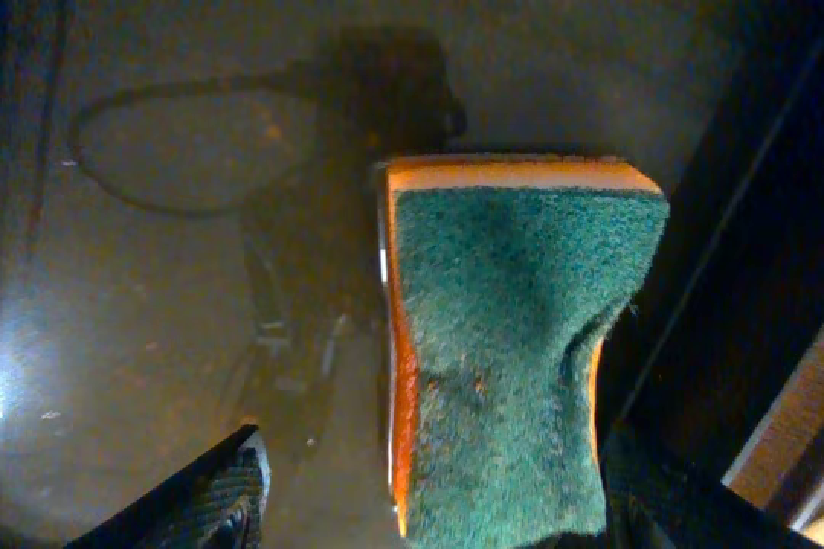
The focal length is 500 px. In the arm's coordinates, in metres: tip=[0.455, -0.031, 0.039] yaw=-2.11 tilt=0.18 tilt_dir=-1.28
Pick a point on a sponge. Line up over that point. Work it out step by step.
Sponge: pixel (508, 336)
Going straight down, the gripper lands at: (429, 406)
Offset right in the image ≈ 0.017 m
Offset up in the image ≈ 0.016 m
Image right, in the arm's axes = (cos(yaw), sin(yaw)) = (cos(-2.11), sin(-2.11)) = (-0.513, -0.858)
Image up, in the arm's axes = (-sin(yaw), cos(yaw)) = (0.858, -0.513)
Move = offset right × image right + offset up × image up = 0.017 × (-0.513, -0.858) + 0.016 × (0.858, -0.513) = (0.005, -0.023) m
New position = tip + move = (0.455, -0.031) + (0.005, -0.023) = (0.460, -0.054) m
Distance to move = √(0.005² + (-0.023)²) = 0.024 m
Already lined up (within 0.02 m)? 0.024 ≥ 0.02, so no
